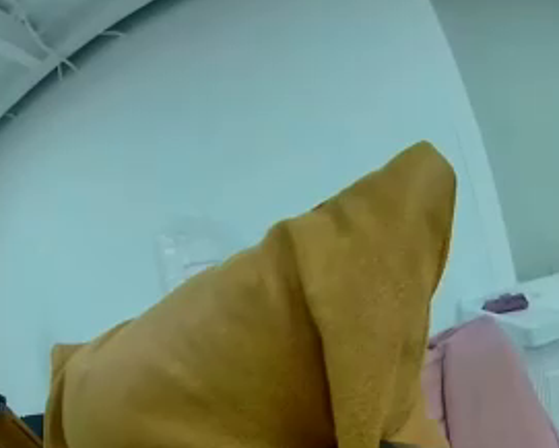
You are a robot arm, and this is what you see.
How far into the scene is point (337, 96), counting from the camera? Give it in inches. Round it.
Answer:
51 inches
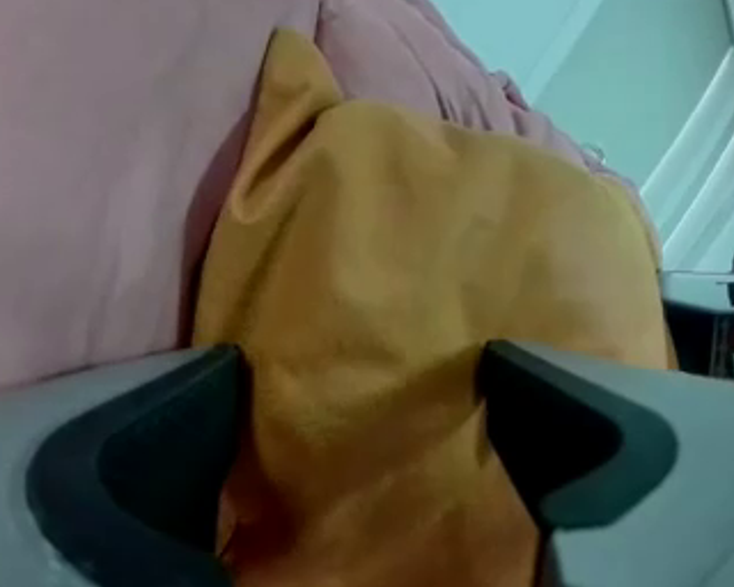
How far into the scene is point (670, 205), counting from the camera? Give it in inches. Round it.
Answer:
71 inches
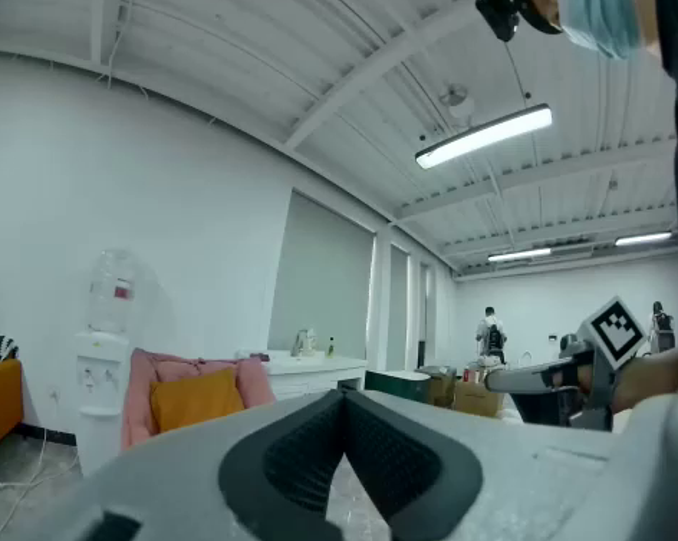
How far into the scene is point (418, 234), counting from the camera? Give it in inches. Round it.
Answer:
143 inches
